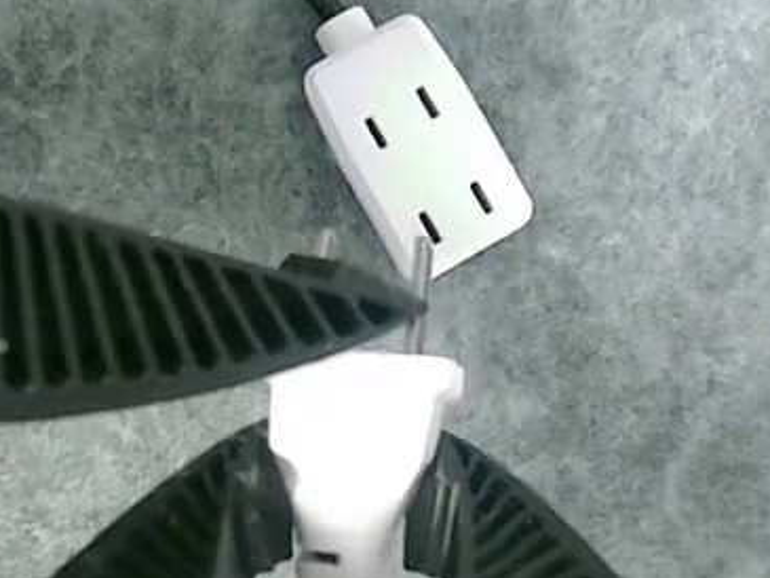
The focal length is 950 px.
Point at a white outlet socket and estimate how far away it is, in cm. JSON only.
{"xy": [414, 161], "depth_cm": 20.0}
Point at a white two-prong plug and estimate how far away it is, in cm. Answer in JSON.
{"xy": [351, 427], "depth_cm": 12.5}
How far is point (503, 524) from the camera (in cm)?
11.4
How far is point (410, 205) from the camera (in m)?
0.200
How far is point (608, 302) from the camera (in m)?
0.232
